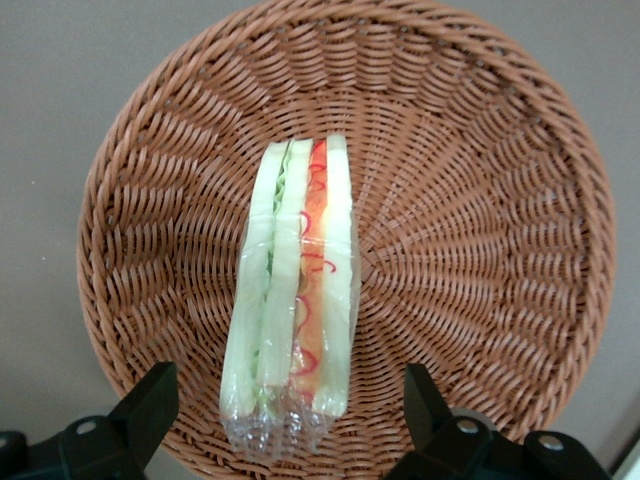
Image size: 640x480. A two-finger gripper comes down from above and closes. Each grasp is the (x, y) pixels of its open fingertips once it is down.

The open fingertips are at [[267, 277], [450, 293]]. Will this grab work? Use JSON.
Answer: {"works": false, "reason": "finger_hits_object"}

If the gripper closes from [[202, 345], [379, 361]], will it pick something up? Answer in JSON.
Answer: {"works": true}

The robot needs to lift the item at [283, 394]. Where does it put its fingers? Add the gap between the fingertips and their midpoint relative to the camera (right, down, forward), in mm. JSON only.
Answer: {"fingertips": [[200, 311], [390, 304]], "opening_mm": 82, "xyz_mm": [-12, 27, 168]}

